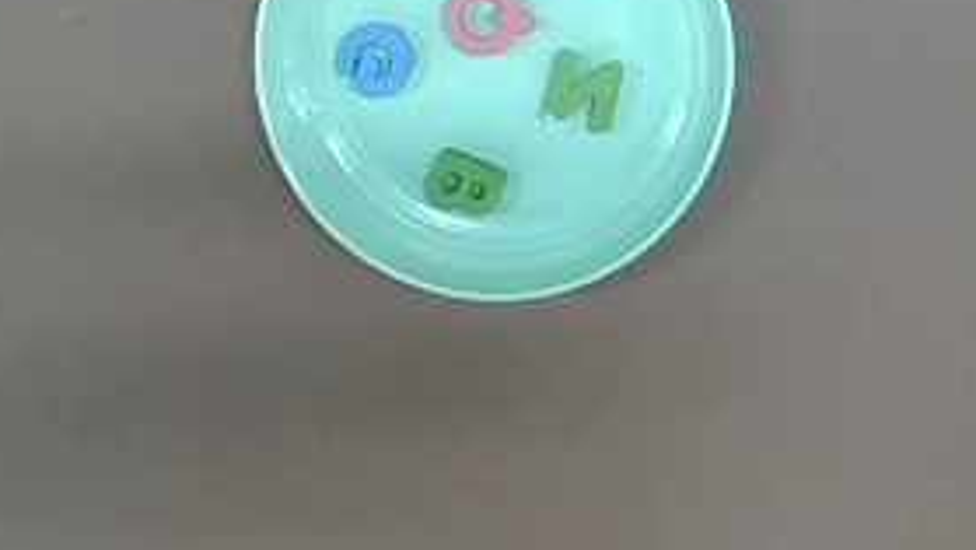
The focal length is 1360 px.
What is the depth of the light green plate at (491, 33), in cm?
56.4
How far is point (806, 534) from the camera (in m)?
0.616
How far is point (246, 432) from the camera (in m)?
0.615
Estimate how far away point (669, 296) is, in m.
0.598
